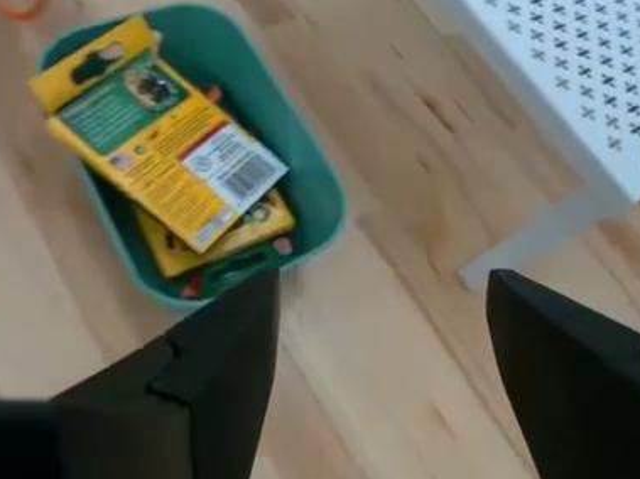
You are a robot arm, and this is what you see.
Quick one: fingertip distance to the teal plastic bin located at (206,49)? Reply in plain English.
The teal plastic bin located at (206,49) is located 0.242 m from the end effector's fingertips.
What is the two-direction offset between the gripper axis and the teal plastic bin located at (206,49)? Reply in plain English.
The alignment correction needed for the teal plastic bin located at (206,49) in the gripper's frame is 0.083 m to the left and 0.025 m up.
